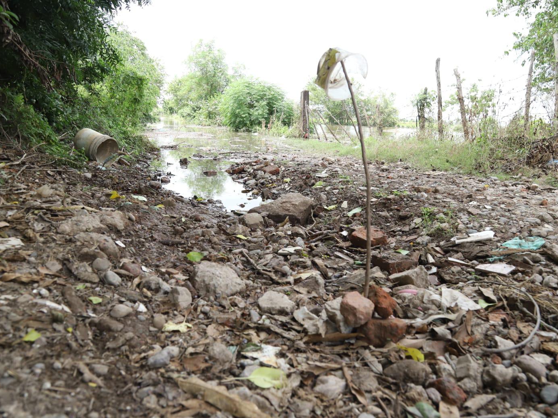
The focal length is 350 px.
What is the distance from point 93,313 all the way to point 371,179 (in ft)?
11.3

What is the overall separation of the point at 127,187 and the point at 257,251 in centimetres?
173

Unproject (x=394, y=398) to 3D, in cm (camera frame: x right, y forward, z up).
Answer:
(41, 126, -68)

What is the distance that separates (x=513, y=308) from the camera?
1688 mm

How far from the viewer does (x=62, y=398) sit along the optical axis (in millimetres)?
1028

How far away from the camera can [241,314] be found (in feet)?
5.63

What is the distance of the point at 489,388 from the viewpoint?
1.28 m

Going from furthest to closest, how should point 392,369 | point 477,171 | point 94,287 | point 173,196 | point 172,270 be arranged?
point 477,171
point 173,196
point 172,270
point 94,287
point 392,369

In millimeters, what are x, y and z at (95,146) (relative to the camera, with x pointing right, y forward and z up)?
(-2036, 3969, 693)

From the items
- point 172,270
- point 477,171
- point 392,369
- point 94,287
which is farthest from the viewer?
point 477,171

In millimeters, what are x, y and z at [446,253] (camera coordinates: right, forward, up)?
(1125, 2369, -297)

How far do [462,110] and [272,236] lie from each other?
471 cm

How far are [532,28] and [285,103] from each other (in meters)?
8.49

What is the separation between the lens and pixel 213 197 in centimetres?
410

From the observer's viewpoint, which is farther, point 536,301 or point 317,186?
point 317,186

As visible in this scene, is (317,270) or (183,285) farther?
(317,270)

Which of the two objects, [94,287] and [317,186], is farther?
[317,186]

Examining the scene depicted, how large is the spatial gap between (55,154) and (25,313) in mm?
2440

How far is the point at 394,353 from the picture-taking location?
4.67ft

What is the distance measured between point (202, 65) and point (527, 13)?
21.7 meters

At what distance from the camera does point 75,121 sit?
15.2 ft

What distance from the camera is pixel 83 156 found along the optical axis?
149 inches

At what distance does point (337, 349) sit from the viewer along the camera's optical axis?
4.92 feet
